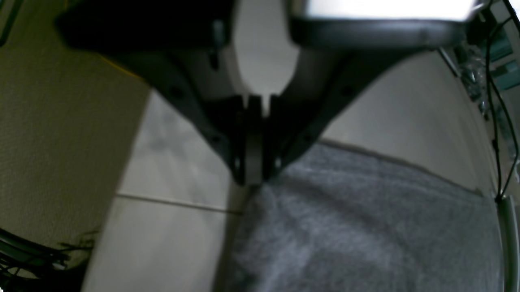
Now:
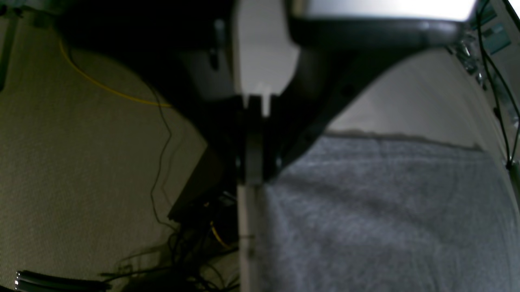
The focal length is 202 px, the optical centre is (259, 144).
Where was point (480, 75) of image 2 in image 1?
[483, 104]
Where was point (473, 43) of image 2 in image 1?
[480, 69]
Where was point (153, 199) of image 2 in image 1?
hidden
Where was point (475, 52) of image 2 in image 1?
[481, 79]
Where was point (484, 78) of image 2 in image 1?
[487, 107]
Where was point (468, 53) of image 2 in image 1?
[473, 79]
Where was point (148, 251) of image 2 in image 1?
hidden
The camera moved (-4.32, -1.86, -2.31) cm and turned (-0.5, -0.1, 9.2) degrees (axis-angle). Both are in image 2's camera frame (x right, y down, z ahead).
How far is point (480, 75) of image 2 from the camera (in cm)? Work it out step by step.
Match in image 1: (483, 104)
Lens distortion: too large to triangulate
Depth ≈ 62.3 cm
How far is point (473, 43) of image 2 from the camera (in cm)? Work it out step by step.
Match in image 1: (480, 69)
Lens distortion: too large to triangulate
Depth ≈ 62.5 cm
